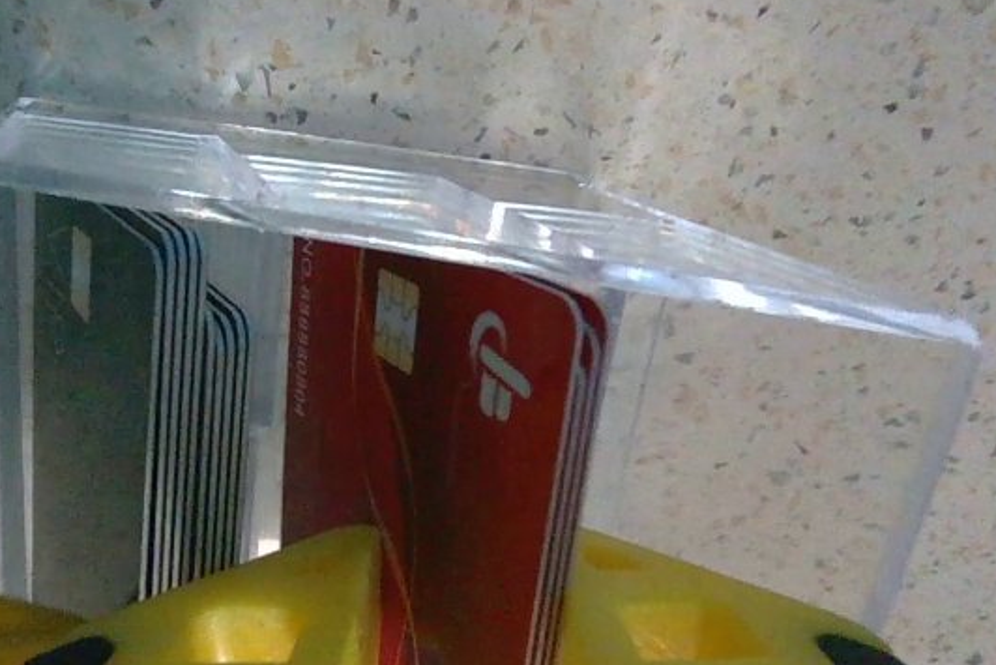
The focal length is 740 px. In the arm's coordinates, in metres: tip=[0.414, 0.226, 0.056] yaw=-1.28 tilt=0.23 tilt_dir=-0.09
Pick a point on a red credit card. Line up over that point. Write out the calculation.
Red credit card: pixel (440, 401)
Where the gripper would land: (457, 559)
Gap right in the picture ≈ -0.002 m
Gap up in the picture ≈ 0.025 m
Picture right, in the arm's axes = (cos(yaw), sin(yaw)) = (cos(-1.28), sin(-1.28)) = (0.287, -0.958)
Picture up, in the arm's axes = (-sin(yaw), cos(yaw)) = (0.958, 0.287)
Move = gap right · picture right + gap up · picture up = -0.002 · (0.287, -0.958) + 0.025 · (0.958, 0.287) = (0.023, 0.009) m
Target = tip + move = (0.414, 0.226) + (0.023, 0.009) = (0.437, 0.235) m
Length of the move = √(0.023² + 0.009²) = 0.025 m
Lined up already (within 0.02 m)? 0.025 ≥ 0.02, so no
